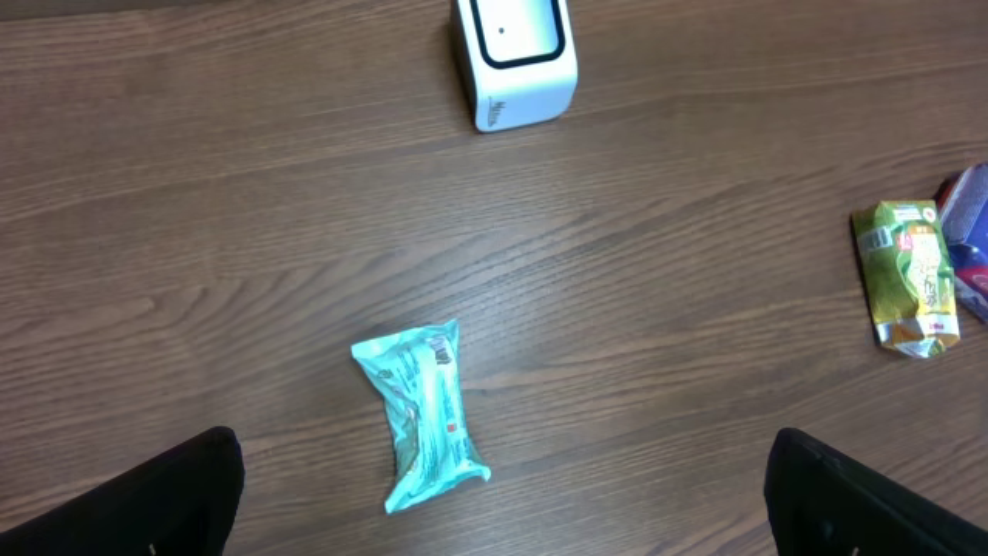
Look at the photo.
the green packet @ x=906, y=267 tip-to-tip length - 14.3 centimeters
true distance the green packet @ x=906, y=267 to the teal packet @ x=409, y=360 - 44.7 centimeters
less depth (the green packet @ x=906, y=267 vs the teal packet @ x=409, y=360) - the teal packet
